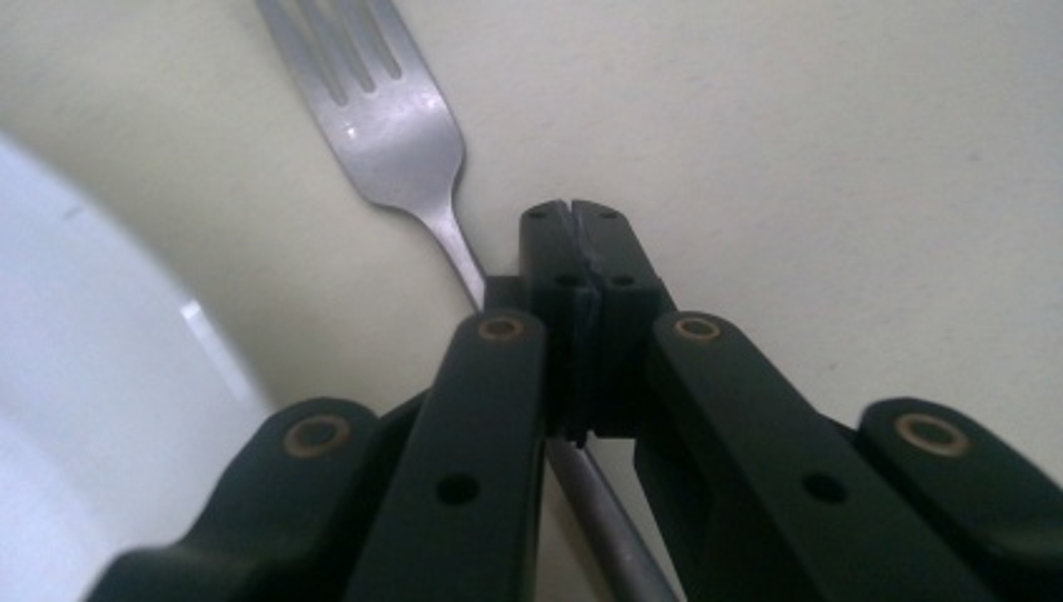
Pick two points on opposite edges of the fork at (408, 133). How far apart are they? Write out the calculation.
Physical span ≈ 2.3 cm
Opposite edges: (344, 168), (450, 111)
Span in pixels = √((450 - 344)² + (168 - 111)²) = 120 px
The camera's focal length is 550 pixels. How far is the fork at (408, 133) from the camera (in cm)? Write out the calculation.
Distance from the camera = focal length · physical span / span in pixels = 550 · 2.3 / 120 = 10.5 cm
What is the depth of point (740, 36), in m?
0.112
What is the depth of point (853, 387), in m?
0.116
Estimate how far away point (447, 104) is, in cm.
10.7
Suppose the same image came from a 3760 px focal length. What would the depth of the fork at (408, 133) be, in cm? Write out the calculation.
Distance from the camera = focal length · physical span / span in pixels = 3760 · 2.3 / 120 = 72.1 cm
